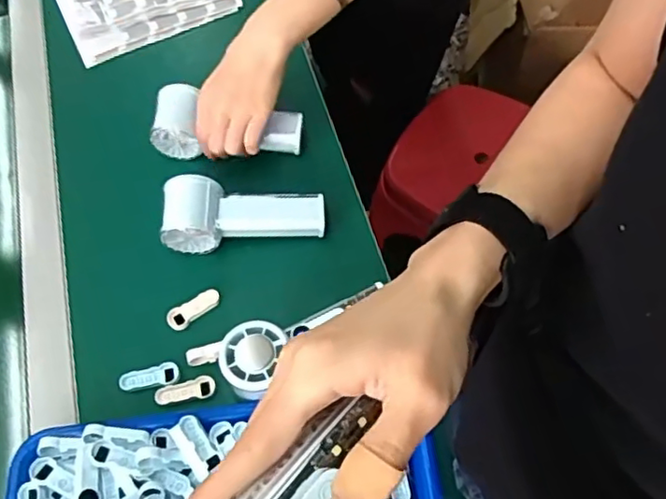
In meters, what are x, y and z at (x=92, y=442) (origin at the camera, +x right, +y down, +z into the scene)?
(-0.188, 0.150, 0.477)

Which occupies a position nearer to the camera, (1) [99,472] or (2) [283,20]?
(1) [99,472]

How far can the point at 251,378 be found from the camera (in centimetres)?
48.0

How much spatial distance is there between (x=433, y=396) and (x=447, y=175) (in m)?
0.82

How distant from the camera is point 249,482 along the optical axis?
0.23m

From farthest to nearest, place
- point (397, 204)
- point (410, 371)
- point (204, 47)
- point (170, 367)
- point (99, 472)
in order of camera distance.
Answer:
point (397, 204)
point (204, 47)
point (170, 367)
point (99, 472)
point (410, 371)

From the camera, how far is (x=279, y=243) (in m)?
0.60

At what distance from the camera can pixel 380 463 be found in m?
0.21

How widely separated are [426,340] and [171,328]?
1.257 ft

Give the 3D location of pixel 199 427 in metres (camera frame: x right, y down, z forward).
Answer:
(-0.105, 0.141, 0.485)

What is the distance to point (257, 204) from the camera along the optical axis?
1.920 feet

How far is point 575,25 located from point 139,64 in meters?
0.86

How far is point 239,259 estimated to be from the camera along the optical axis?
59.0 cm

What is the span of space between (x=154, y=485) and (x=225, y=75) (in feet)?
1.20

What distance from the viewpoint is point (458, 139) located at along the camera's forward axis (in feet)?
3.40

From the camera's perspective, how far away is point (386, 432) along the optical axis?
0.21 meters

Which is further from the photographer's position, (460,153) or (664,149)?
(460,153)

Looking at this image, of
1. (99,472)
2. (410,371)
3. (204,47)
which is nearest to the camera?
(410,371)

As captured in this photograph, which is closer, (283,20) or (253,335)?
(253,335)

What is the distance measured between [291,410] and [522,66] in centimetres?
126.7

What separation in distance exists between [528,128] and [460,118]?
2.470 feet

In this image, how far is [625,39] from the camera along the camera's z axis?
0.30 metres

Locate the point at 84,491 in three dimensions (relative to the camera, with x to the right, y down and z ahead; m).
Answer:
(-0.189, 0.184, 0.465)
